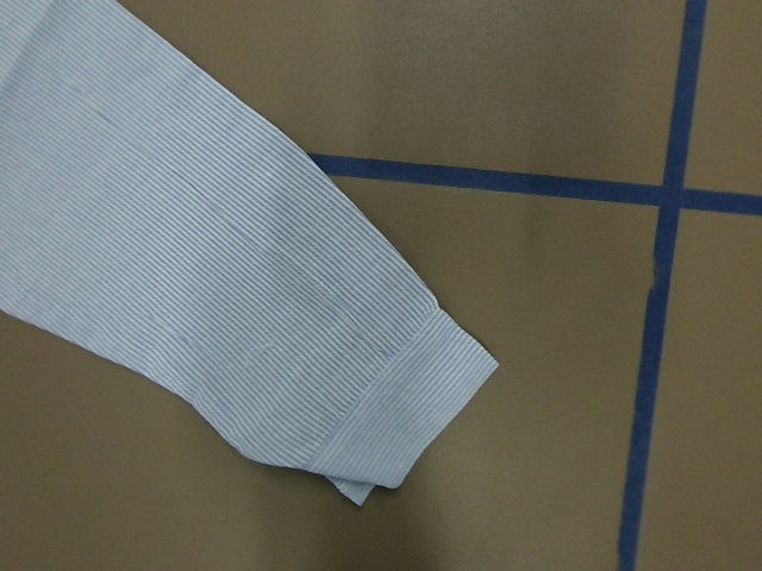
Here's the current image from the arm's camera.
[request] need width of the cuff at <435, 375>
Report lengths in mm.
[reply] 43 millimetres
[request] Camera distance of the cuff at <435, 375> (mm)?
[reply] 277 millimetres
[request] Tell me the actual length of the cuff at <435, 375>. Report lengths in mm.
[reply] 94 millimetres
